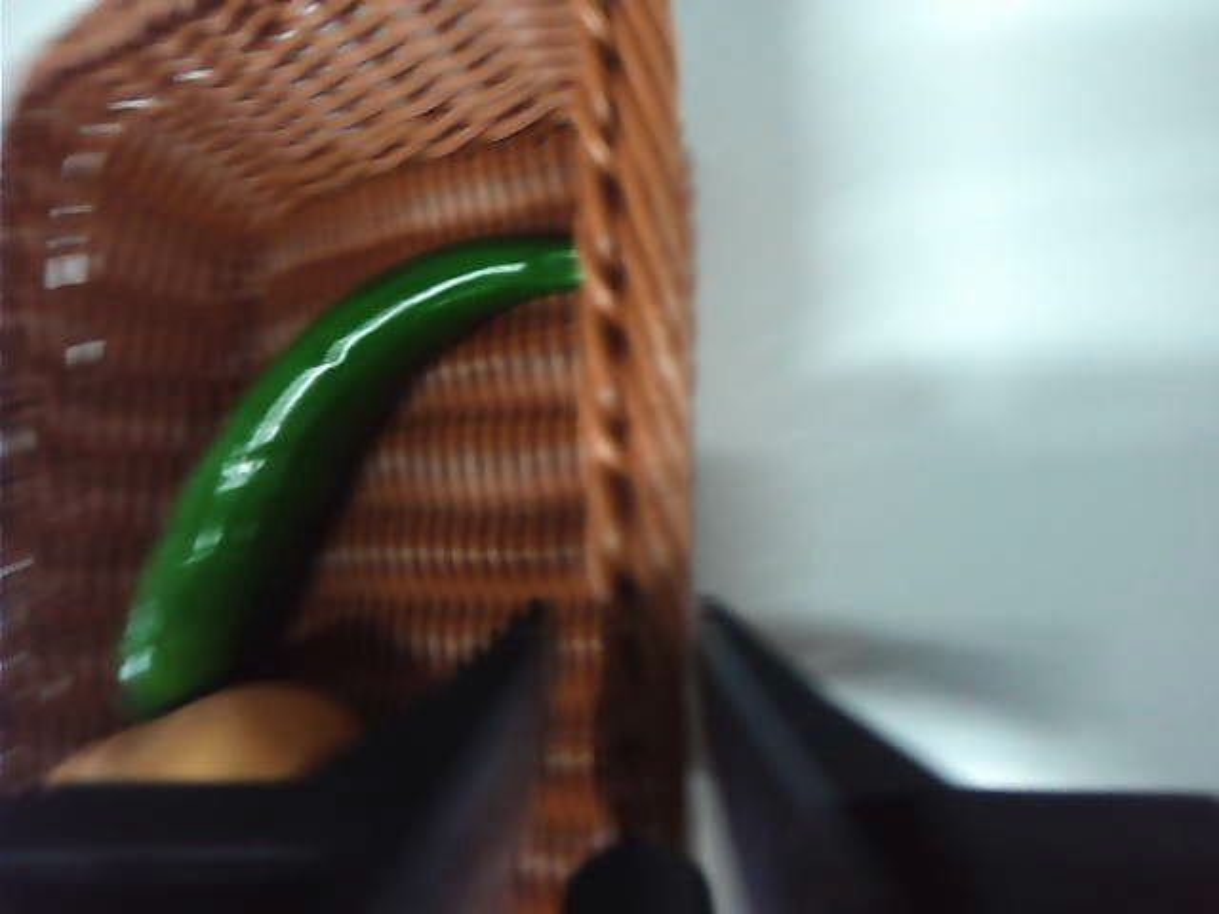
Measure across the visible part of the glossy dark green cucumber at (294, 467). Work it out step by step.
True size ≈ 13.7 cm
Edges: (118, 665), (499, 239)
Size in pixels = sqrt((499 - 118)^2 + (665 - 239)^2) = 572 px
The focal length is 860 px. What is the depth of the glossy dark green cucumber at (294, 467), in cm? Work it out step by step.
Distance = focal length * true size / size in pixels = 860 * 13.7 / 572 = 20.6 cm
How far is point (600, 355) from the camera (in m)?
0.135
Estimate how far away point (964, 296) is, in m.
0.166
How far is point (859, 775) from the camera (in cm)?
8.1
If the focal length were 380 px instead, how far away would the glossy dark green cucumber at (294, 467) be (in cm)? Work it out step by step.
Distance = focal length * true size / size in pixels = 380 * 13.7 / 572 = 9.1 cm
